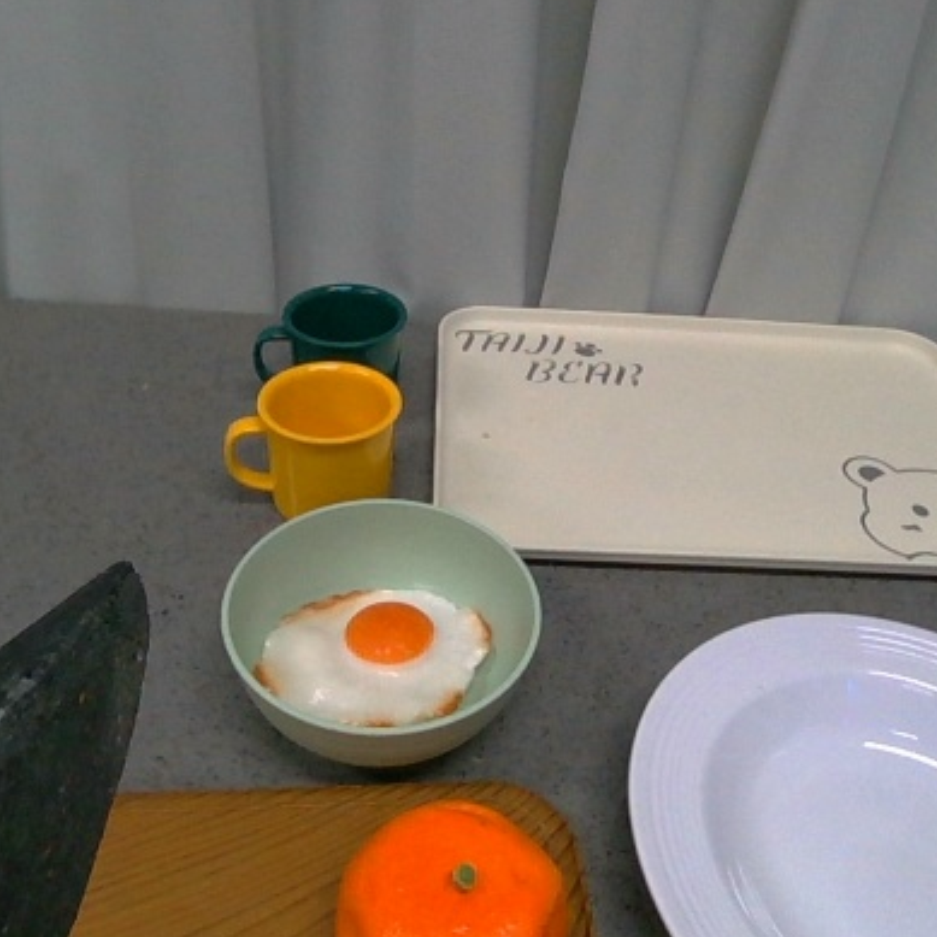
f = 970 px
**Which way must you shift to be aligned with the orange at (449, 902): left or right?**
Left, as far as I can tell.

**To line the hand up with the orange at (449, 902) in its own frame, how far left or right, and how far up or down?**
Move 1.1 centimetres left and 19.9 centimetres down.

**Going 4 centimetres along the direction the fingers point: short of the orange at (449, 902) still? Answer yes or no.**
Yes.

